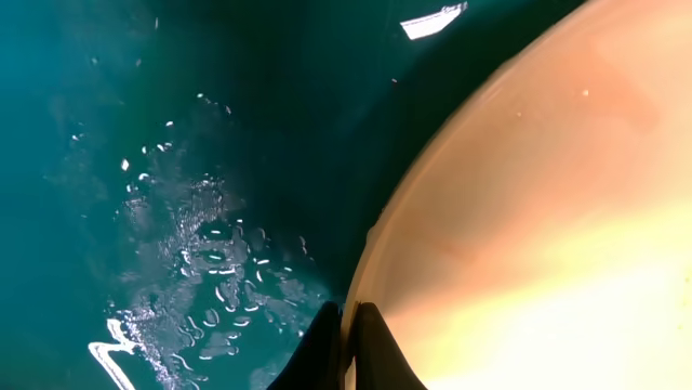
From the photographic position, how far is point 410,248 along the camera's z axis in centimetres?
9.6

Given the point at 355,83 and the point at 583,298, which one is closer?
the point at 355,83

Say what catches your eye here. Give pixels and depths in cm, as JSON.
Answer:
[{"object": "wet tray floor", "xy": [162, 163], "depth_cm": 8.2}]

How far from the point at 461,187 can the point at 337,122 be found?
0.120 ft

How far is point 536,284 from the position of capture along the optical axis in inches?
4.16

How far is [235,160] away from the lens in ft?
0.275

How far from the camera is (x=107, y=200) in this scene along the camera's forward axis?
0.085 meters

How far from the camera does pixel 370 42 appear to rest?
0.077 meters

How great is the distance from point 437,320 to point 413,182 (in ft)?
0.149

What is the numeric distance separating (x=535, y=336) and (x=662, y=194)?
5.6 cm

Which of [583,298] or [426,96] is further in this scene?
[583,298]

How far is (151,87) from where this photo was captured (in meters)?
0.076

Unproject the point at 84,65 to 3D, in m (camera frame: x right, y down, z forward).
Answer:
(-0.055, -0.027, 0.073)

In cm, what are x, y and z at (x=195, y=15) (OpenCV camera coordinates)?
(-3.1, -3.7, 7.1)

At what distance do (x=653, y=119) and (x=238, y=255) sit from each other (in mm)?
114

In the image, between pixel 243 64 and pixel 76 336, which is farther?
pixel 76 336

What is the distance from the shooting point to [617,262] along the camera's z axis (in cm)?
10.5

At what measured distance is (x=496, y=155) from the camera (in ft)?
0.295
